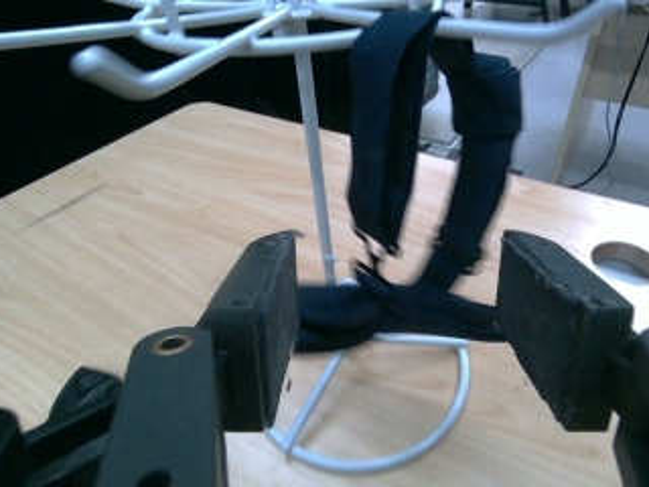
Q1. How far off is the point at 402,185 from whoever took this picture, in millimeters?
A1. 120 millimeters

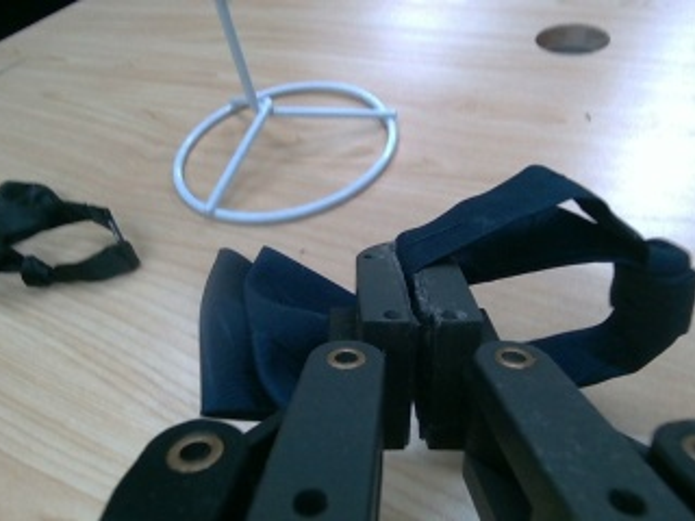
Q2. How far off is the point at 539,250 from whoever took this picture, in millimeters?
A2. 114 millimeters

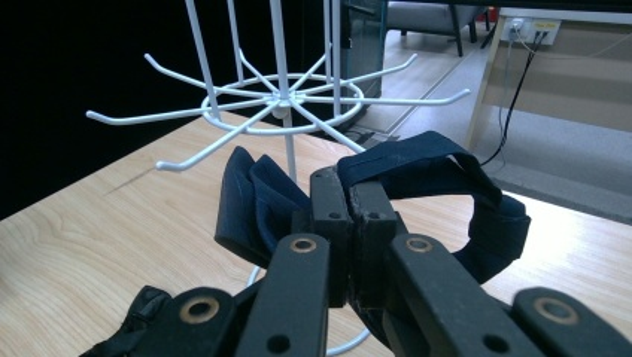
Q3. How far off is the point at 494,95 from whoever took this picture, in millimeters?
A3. 1347 millimeters

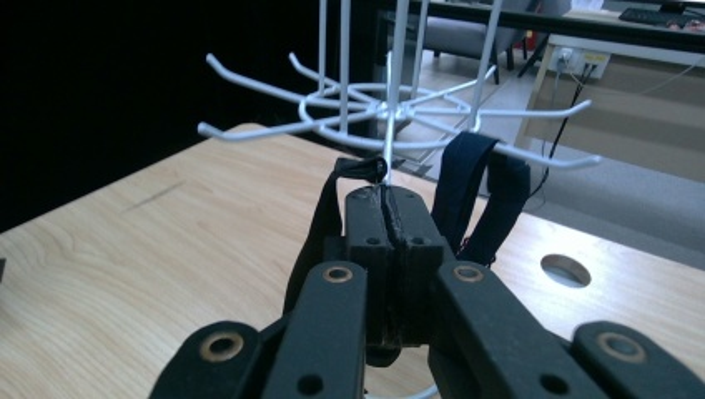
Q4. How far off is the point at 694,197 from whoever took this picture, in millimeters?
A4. 1719 millimeters

